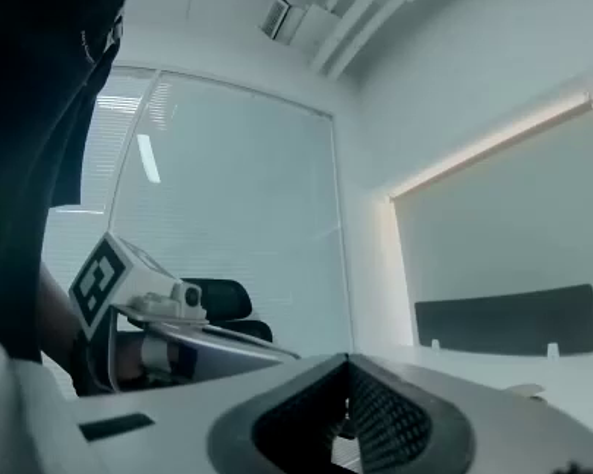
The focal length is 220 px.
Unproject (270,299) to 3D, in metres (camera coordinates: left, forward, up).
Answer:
(0.133, 1.057, -0.298)

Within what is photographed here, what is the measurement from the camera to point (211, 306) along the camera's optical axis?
2.634 ft

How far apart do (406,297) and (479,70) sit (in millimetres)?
1398

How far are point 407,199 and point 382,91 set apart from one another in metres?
0.89

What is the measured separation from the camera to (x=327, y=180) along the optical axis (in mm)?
1365

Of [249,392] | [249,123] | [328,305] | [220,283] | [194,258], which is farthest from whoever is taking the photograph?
[249,123]

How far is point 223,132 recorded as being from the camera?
1194 millimetres

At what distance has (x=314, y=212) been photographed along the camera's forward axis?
50.08 inches

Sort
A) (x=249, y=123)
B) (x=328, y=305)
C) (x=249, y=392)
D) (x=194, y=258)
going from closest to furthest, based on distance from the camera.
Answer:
(x=249, y=392) < (x=194, y=258) < (x=328, y=305) < (x=249, y=123)

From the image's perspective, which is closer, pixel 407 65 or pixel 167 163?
pixel 167 163

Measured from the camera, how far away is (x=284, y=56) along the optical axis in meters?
1.51

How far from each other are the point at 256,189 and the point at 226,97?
65.0 cm

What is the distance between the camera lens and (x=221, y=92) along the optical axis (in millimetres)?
1251

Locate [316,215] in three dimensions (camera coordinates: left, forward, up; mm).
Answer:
(-116, 1271, 123)

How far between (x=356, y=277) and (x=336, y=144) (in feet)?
3.02

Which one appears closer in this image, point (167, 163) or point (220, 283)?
point (220, 283)

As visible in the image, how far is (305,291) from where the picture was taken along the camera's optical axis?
44.30 inches

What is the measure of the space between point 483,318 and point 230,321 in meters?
1.03

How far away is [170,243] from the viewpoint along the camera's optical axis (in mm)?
965

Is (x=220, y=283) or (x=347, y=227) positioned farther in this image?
(x=347, y=227)

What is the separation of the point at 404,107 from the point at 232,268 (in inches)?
55.44

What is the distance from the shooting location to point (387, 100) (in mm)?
1370

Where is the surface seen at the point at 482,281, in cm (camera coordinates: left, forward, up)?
(-88.8, 80.6, -21.8)
